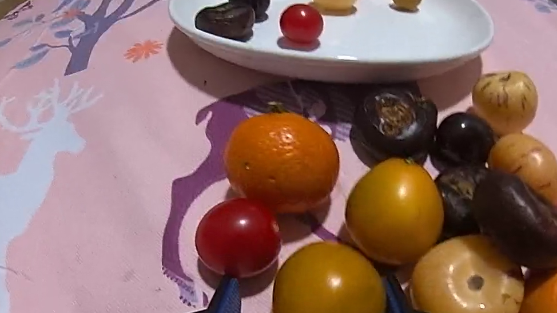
<question>To bring the red tomato @ (238, 237) into the middle of the view after focusing on the yellow tomato @ (328, 298), should I tell the operator to pan left or right?</question>
<answer>Left</answer>
<question>Which way does the pale round fruit @ (468, 290) slide in the picture if it's pulled away from the yellow tomato @ (328, 298), left or right?</question>
<answer>Right</answer>
<question>Suppose the red tomato @ (238, 237) is dragged straight away from the pale round fruit @ (468, 290). Which way does it move in the camera's view, right or left?</question>
<answer>Left</answer>
<question>Suppose the lens faces north horizontally: is the white plate @ (371, 61) more to the east or west of the image centre?</question>
<answer>East</answer>
